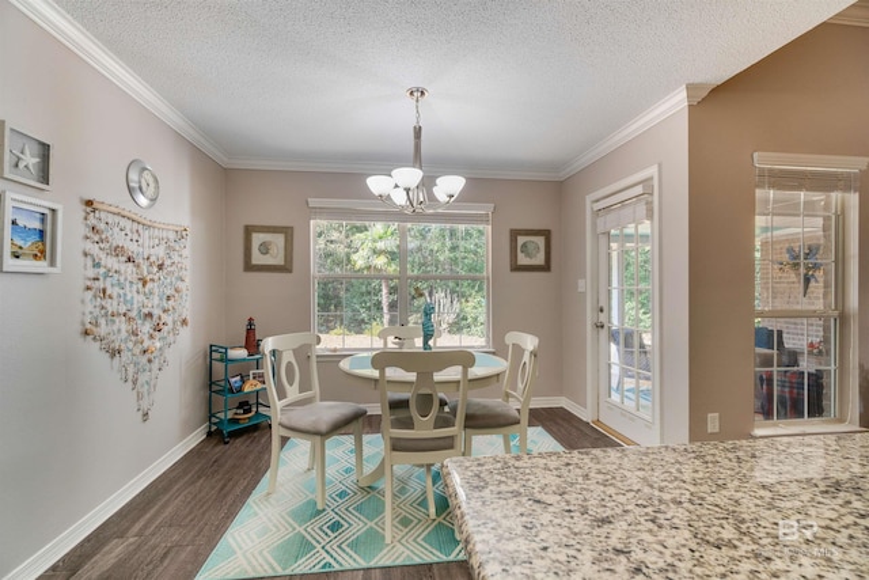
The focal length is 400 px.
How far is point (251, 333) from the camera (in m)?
3.443
